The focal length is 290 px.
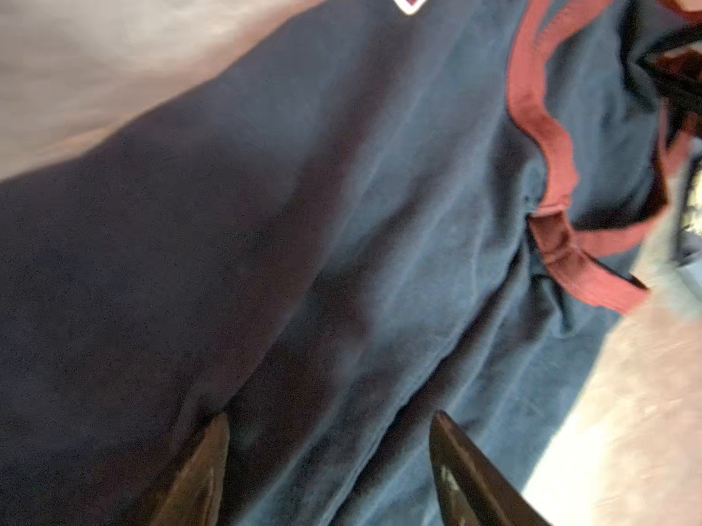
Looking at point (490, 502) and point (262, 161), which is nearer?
point (490, 502)

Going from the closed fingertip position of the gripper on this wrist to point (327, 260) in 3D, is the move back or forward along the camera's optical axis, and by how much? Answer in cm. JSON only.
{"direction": "forward", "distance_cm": 1.9}

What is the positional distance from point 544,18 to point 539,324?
0.150 m

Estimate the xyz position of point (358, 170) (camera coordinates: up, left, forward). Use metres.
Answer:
(0.031, -0.002, 0.107)

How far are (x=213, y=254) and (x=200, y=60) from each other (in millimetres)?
56

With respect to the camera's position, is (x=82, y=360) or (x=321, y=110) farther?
(x=321, y=110)

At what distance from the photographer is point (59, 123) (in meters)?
0.071

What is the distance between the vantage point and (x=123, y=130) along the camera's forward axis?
7.8cm

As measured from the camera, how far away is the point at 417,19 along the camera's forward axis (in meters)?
0.115

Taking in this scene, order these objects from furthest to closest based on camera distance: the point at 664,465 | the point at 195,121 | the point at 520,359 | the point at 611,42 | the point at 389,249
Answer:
the point at 664,465, the point at 611,42, the point at 520,359, the point at 389,249, the point at 195,121

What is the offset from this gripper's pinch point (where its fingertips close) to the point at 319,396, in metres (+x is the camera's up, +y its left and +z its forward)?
(0.004, 0.004, 0.017)

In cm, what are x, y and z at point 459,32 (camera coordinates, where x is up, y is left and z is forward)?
(8.9, -4.4, 12.5)

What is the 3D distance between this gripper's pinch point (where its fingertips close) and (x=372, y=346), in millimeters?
39

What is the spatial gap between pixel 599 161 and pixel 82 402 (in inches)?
11.35

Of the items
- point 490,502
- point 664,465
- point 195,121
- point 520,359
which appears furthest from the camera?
point 664,465

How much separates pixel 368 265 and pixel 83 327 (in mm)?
91

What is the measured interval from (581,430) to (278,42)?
0.309 m

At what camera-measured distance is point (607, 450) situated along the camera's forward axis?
0.884 feet

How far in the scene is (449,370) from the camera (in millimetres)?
143

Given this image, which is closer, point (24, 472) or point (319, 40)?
point (24, 472)

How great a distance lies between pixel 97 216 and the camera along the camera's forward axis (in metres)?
0.076

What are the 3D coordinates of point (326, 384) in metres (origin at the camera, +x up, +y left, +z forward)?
(-0.043, 0.010, 0.112)

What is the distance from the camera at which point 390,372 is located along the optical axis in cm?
12.9

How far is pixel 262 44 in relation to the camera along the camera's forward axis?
9.6cm

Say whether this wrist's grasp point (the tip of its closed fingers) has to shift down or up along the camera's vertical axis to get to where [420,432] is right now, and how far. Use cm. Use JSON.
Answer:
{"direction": "down", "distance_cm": 2.2}

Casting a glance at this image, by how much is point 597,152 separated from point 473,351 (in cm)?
15.9

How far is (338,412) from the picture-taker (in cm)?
11.9
